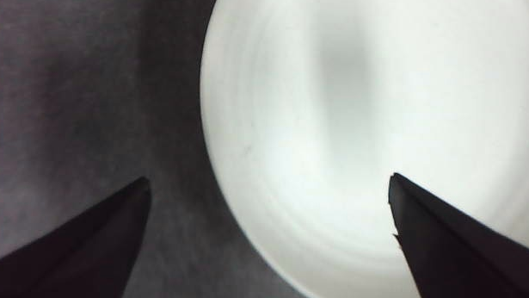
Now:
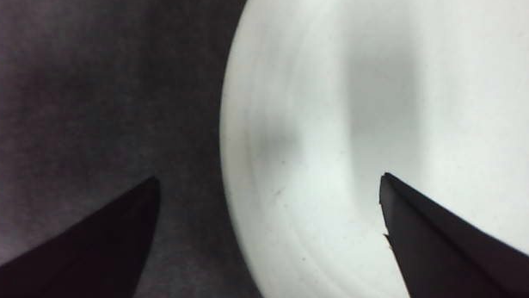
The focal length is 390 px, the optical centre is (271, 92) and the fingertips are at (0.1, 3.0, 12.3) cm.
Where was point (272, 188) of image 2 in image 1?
[243, 144]
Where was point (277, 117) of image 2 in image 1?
[246, 88]
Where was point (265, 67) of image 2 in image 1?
[235, 48]
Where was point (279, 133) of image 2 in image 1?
[249, 101]
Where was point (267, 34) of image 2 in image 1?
[236, 22]
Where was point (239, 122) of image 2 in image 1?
[215, 90]
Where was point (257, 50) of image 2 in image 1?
[228, 34]
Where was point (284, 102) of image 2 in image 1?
[251, 76]
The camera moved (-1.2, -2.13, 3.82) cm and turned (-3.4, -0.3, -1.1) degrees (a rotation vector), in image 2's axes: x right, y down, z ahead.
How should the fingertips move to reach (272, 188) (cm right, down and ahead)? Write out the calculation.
Match in image 1: (243, 144)
Lens distortion: small
Corrected for the turn = (243, 144) rotated by (3.4, 0.3, 1.1) degrees = (244, 120)
Disparity in y = 120 - 188 = -68 px
Pixels from centre = 120 - 92 = 28 px
Depth = (focal length * move down - pixels from centre * move ahead) / disparity = (390 * (-2.13) - 28 * 3.82) / (-68) = (-830.7 - 106.96) / (-68) = -937.66 / (-68) = 13.8 cm
Right of the camera = (x - centre x) * depth / focal length = (272 - 271) * 13.8 / 390 = 0.0 cm
Down from the camera = (y - centre y) * depth / focal length = (188 - 92) * 13.8 / 390 = 3.4 cm
Offset = (right, down, depth) - fingertips = (0.0, 3.4, 13.8) - (0.1, 3.0, 12.3) = (-0.1, 0.4, 1.5) cm
Is that point where the fingertips would close? maybe
